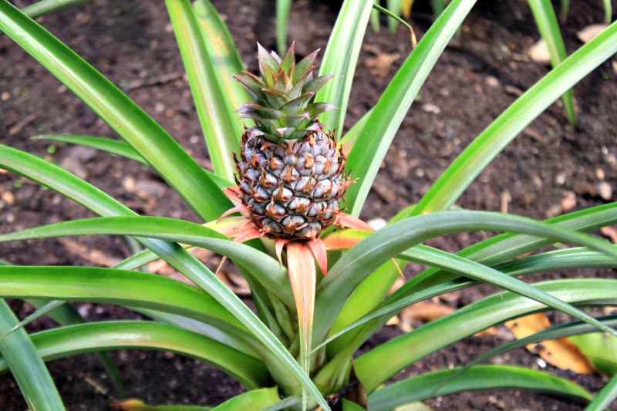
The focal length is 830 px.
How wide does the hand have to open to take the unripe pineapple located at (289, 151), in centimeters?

9.1

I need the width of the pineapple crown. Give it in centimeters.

8.3

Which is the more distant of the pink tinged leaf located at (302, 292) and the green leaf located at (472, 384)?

green leaf

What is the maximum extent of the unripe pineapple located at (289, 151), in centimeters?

16.3

